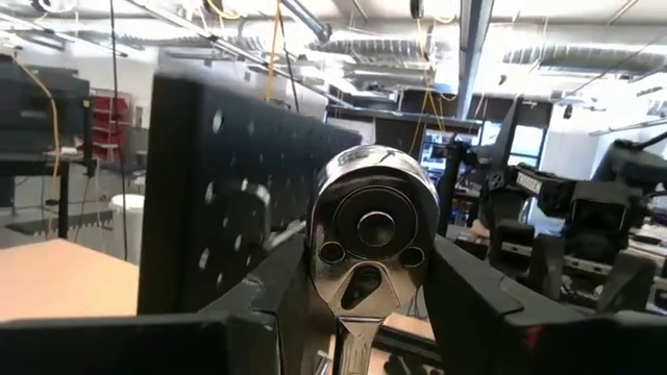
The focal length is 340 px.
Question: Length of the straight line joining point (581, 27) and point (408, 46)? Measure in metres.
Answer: About 1.89 meters.

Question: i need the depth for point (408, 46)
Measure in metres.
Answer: It's about 4.40 meters away.

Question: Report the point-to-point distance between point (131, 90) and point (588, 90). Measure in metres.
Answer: 6.65 meters

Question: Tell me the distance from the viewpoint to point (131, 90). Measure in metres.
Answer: The camera is 5.11 meters from point (131, 90).

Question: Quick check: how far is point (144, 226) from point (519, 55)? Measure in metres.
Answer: 4.69 meters

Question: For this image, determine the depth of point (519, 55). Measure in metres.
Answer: About 3.93 meters.

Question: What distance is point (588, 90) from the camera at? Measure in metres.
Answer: Its depth is about 4.64 meters.

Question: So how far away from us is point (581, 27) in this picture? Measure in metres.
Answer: 3.62 meters, roughly.

